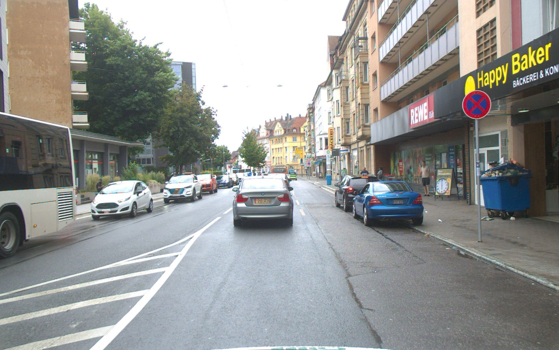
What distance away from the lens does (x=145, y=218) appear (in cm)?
1773

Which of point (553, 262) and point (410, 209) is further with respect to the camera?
point (410, 209)

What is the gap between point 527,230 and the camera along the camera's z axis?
11154mm

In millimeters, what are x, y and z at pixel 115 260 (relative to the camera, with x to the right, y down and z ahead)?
(-3166, 1585, 8812)

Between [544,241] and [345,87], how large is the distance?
1636 inches

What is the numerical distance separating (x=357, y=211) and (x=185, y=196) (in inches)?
577

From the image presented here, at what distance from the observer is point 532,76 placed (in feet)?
29.2

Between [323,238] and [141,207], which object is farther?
[141,207]

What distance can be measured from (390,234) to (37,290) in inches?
328

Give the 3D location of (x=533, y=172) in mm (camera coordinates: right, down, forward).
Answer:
(7242, 9, 13660)

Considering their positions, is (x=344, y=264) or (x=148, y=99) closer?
(x=344, y=264)

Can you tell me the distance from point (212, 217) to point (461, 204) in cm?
982

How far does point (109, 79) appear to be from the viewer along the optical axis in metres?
51.1

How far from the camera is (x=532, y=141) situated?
13.9 m

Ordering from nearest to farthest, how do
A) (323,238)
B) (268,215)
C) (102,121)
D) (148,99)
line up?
(323,238) → (268,215) → (148,99) → (102,121)

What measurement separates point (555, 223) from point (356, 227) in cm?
498

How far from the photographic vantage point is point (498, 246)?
9506 millimetres

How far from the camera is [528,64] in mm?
9020

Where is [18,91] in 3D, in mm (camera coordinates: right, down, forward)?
(-23269, -6771, 41232)

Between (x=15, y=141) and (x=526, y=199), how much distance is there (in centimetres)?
1388

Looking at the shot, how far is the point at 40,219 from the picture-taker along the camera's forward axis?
1108cm

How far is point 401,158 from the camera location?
1306 inches

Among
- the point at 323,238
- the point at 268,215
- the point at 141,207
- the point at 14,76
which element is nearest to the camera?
the point at 323,238
